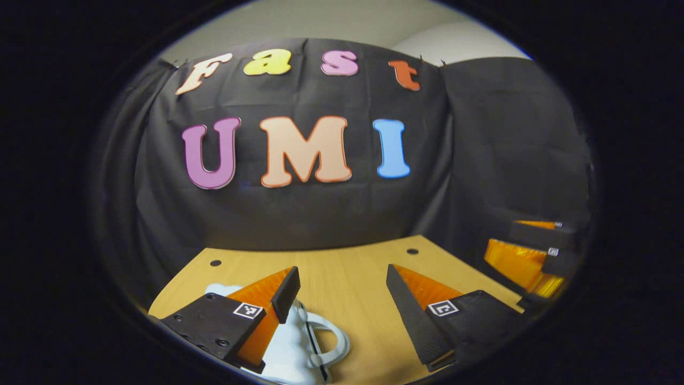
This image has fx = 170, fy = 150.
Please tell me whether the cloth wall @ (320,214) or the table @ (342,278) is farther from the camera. The cloth wall.
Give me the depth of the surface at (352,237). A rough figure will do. Approximately 0.72 meters.
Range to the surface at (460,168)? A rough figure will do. Approximately 0.70 meters.
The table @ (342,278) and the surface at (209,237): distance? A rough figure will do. Approximately 0.63 meters.
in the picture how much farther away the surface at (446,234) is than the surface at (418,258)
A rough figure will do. Approximately 0.16 meters.
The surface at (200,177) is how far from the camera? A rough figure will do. Approximately 0.51 meters.
